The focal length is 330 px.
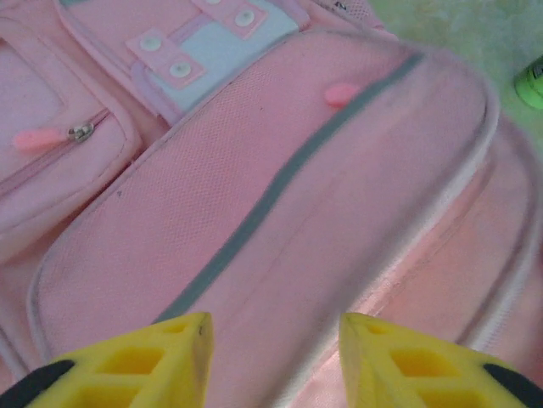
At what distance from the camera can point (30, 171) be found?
194 millimetres

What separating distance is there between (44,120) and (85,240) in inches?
3.30

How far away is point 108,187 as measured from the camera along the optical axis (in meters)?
0.197

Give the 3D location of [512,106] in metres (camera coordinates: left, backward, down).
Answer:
(-0.252, -0.345, -0.101)

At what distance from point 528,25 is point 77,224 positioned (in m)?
0.505

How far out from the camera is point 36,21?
225 millimetres

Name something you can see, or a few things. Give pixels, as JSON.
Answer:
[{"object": "pink backpack", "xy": [322, 188]}]

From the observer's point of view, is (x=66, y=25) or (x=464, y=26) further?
(x=464, y=26)

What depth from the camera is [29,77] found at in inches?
8.33

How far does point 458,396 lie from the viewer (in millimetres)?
58

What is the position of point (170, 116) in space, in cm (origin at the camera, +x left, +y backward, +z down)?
(6.4, -21.2, -5.6)

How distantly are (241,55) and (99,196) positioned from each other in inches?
5.27

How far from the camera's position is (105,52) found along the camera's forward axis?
221mm

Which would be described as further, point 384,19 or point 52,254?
point 384,19

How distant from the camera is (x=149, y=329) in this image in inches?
3.10

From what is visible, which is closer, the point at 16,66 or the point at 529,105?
the point at 16,66

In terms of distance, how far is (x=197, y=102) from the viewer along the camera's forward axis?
8.56 inches

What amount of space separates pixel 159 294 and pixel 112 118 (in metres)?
0.114
